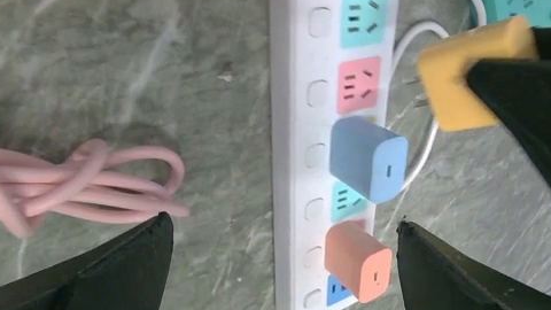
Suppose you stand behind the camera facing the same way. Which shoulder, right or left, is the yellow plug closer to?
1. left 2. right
2.
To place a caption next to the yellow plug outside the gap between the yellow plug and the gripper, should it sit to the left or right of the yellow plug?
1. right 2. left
1.
